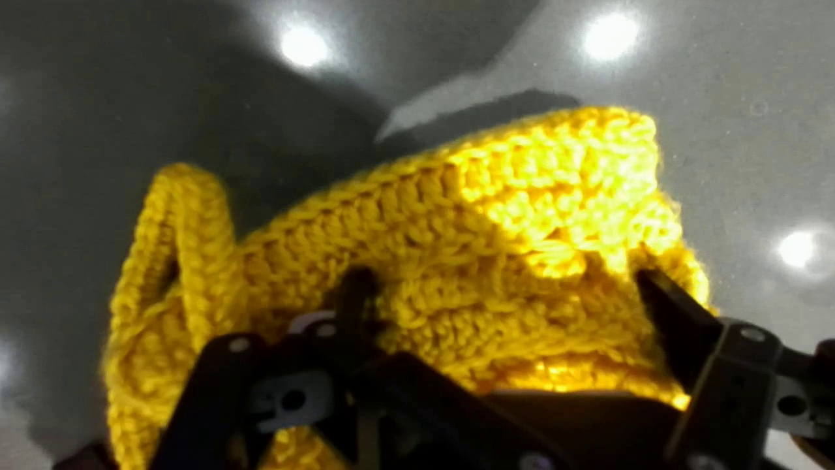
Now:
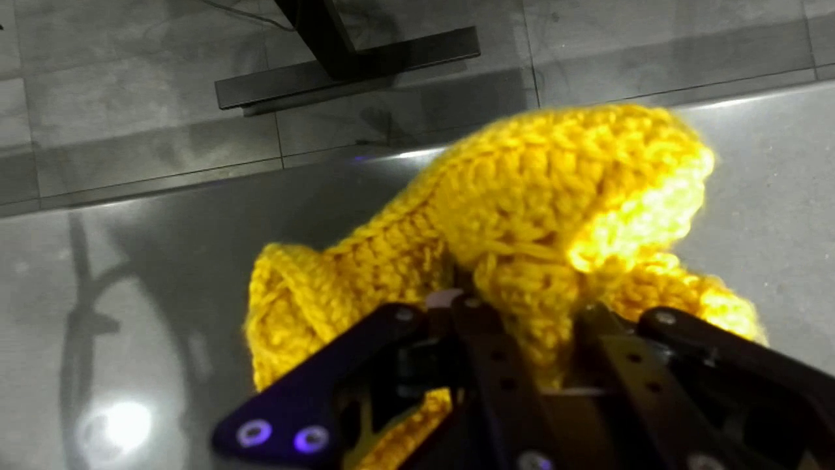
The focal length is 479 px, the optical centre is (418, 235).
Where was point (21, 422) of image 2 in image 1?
out of view
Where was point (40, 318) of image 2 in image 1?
out of view
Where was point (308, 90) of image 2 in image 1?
out of view
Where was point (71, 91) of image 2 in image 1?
out of view
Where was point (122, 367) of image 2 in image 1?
out of view
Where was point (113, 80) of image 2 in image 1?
out of view
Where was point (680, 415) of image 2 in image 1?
on the gripper
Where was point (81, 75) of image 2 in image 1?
out of view
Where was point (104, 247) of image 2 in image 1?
out of view
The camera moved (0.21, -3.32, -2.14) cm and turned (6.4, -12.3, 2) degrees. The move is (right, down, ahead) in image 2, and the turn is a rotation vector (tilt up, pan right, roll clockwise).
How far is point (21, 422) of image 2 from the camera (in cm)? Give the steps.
Match in image 1: out of view, so can't triangulate
Depth ~ 19.5 cm
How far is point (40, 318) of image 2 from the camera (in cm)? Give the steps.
Match in image 1: out of view, so can't triangulate
Depth ~ 19.5 cm
